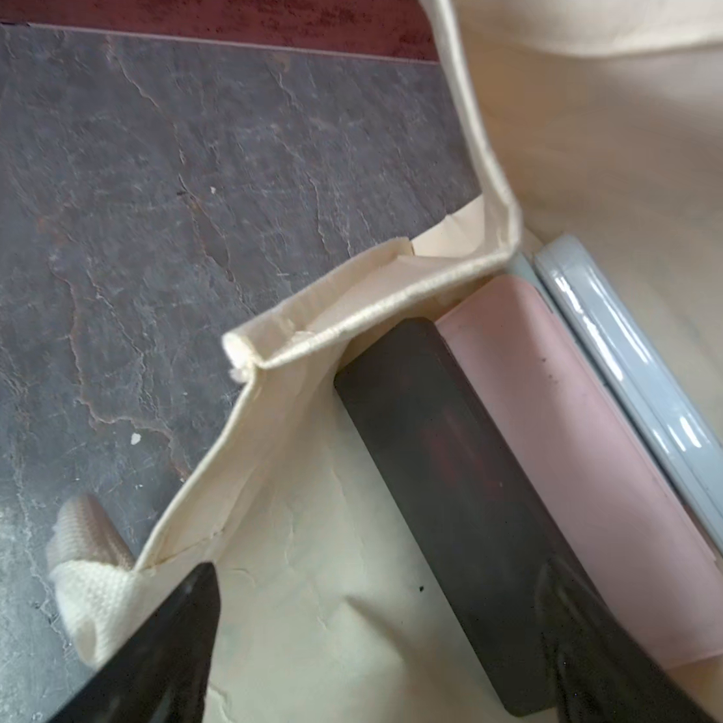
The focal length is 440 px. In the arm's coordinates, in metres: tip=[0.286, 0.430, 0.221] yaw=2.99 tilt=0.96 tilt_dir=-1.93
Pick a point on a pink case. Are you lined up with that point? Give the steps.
Pink case: pixel (645, 555)
Going straight down, the gripper lands at: (279, 585)
Gap right in the image ~ 0.175 m
Gap up in the image ~ 0.015 m
Image right, in the arm's axes = (cos(yaw), sin(yaw)) = (cos(2.99), sin(2.99)) = (-0.989, 0.151)
Image up, in the arm's axes = (-sin(yaw), cos(yaw)) = (-0.151, -0.989)
Move = gap right * image right + gap up * image up = 0.175 * (-0.989, 0.151) + 0.015 * (-0.151, -0.989) = (-0.175, 0.012) m
New position = tip + move = (0.286, 0.430) + (-0.175, 0.012) = (0.111, 0.442) m
Distance to move = sqrt((-0.175)**2 + 0.012**2) = 0.175 m
Lined up (within 0.02 m)? 0.175 >= 0.02, so no
